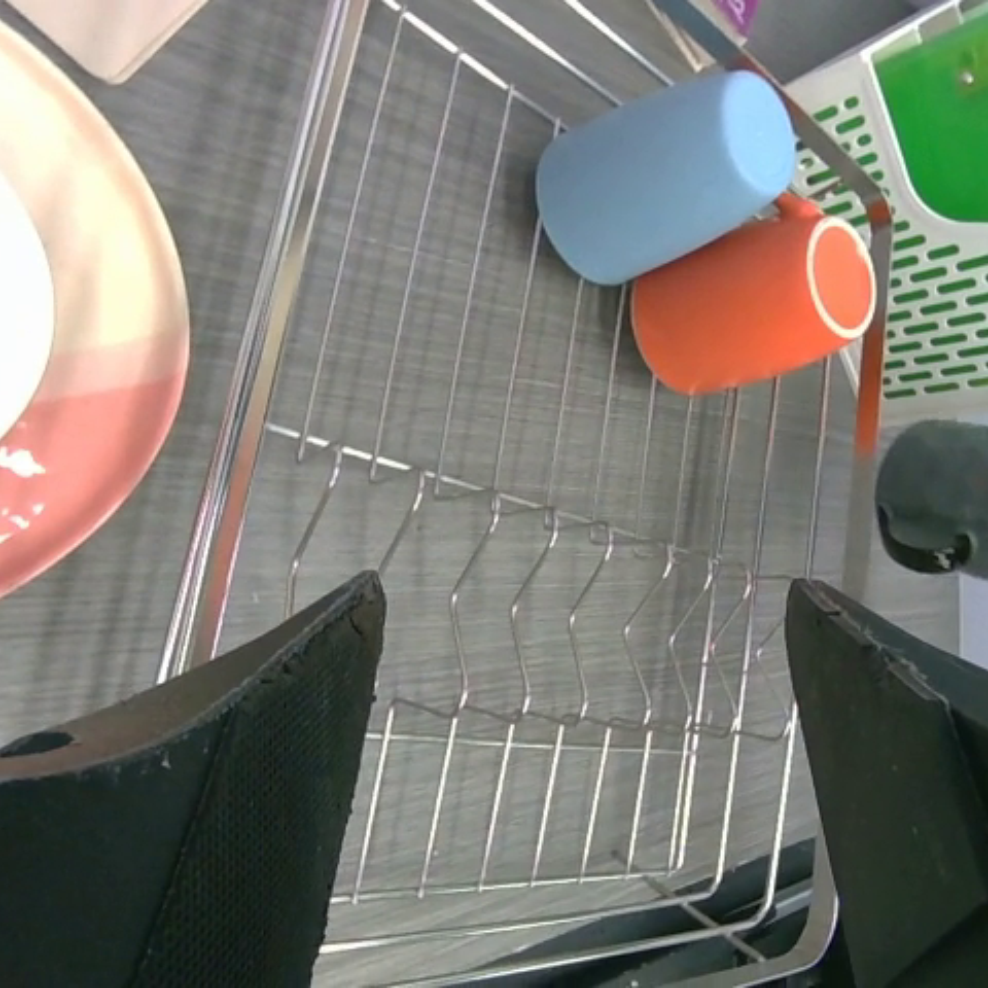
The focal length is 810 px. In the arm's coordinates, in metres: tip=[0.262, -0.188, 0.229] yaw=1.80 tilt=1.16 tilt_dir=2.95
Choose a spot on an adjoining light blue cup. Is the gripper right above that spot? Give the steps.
Adjoining light blue cup: pixel (665, 173)
Going straight down, the gripper lands at: (213, 595)
Error right in the image: about 0.137 m
Error up in the image: about 0.175 m
Image right, in the arm's axes = (cos(yaw), sin(yaw)) = (cos(1.80), sin(1.80)) = (-0.227, 0.974)
Image up, in the arm's axes = (-sin(yaw), cos(yaw)) = (-0.974, -0.227)
Move = error right * image right + error up * image up = 0.137 * (-0.227, 0.974) + 0.175 * (-0.974, -0.227) = (-0.202, 0.094) m
New position = tip + move = (0.262, -0.188) + (-0.202, 0.094) = (0.060, -0.094) m
Length of the move = sqrt((-0.202)^2 + 0.094^2) = 0.223 m
Lined up (within 0.02 m)? 0.223 >= 0.02, so no
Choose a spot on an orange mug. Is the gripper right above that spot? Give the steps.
Orange mug: pixel (770, 297)
Going straight down, the gripper lands at: (213, 595)
Error right in the image: about 0.197 m
Error up in the image: about 0.134 m
Image right, in the arm's axes = (cos(yaw), sin(yaw)) = (cos(1.80), sin(1.80)) = (-0.227, 0.974)
Image up, in the arm's axes = (-sin(yaw), cos(yaw)) = (-0.974, -0.227)
Move = error right * image right + error up * image up = 0.197 * (-0.227, 0.974) + 0.134 * (-0.974, -0.227) = (-0.175, 0.161) m
New position = tip + move = (0.262, -0.188) + (-0.175, 0.161) = (0.087, -0.027) m
Length of the move = sqrt((-0.175)^2 + 0.161^2) = 0.238 m
Lined up (within 0.02 m)? 0.238 >= 0.02, so no
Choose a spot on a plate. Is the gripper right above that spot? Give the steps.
Plate: pixel (81, 447)
Going straight down, the gripper lands at: (213, 595)
Error right in the image: about -0.047 m
Error up in the image: about 0.049 m
Image right, in the arm's axes = (cos(yaw), sin(yaw)) = (cos(1.80), sin(1.80)) = (-0.227, 0.974)
Image up, in the arm's axes = (-sin(yaw), cos(yaw)) = (-0.974, -0.227)
Move = error right * image right + error up * image up = -0.047 * (-0.227, 0.974) + 0.049 * (-0.974, -0.227) = (-0.037, -0.057) m
New position = tip + move = (0.262, -0.188) + (-0.037, -0.057) = (0.225, -0.245) m
Length of the move = sqrt((-0.037)^2 + (-0.057)^2) = 0.068 m
Lined up (within 0.02 m)? 0.068 >= 0.02, so no
